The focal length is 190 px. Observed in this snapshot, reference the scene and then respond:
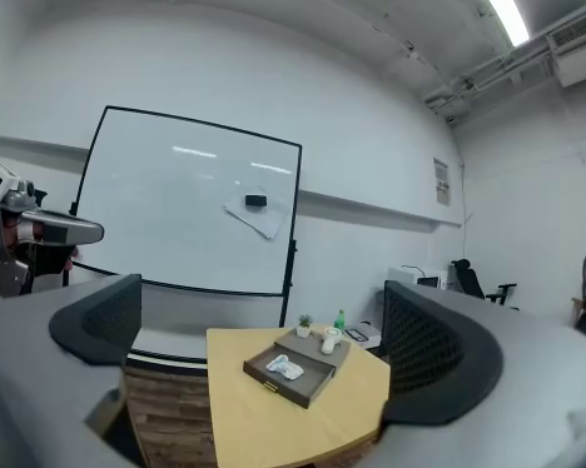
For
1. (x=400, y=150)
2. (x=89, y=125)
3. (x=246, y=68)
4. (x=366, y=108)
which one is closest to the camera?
(x=89, y=125)

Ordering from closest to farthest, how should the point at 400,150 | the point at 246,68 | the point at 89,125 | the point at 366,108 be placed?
1. the point at 89,125
2. the point at 246,68
3. the point at 366,108
4. the point at 400,150

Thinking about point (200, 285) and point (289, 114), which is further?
point (289, 114)

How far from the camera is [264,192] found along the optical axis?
1008mm

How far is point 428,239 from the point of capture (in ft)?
7.348

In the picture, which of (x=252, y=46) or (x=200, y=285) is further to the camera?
(x=252, y=46)

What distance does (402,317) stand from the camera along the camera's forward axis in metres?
0.097

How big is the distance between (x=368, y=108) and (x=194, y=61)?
5.354 feet

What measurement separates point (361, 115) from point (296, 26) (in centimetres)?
115.5

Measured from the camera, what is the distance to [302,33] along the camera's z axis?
128.0 centimetres

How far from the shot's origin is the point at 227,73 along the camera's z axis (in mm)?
1007

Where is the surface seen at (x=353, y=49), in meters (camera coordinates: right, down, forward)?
(0.777, -1.954, 1.476)

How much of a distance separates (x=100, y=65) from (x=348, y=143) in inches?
82.70

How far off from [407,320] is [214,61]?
66.17 inches

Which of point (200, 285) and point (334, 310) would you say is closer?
point (200, 285)

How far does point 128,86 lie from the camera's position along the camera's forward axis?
2.362ft

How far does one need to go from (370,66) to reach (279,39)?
114.6 centimetres

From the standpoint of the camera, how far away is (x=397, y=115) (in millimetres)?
1787

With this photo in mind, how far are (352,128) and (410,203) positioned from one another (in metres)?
0.954

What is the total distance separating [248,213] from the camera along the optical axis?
3.204 feet

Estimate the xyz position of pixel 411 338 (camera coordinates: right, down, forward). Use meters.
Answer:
(0.061, 0.054, 0.088)

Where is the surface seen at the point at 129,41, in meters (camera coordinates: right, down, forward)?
(-1.217, -1.446, 0.636)

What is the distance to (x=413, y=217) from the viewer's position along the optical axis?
199.5cm
